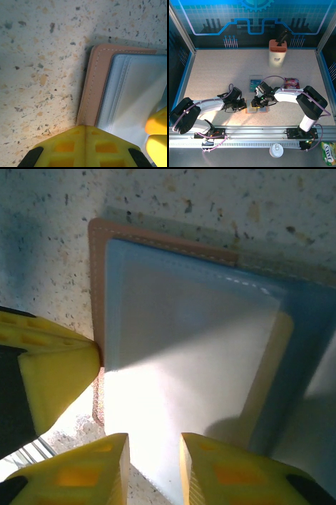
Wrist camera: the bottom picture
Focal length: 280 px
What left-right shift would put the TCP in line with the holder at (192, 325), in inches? 0.4 in to the right
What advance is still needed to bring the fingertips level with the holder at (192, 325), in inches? approx. 0.2 in
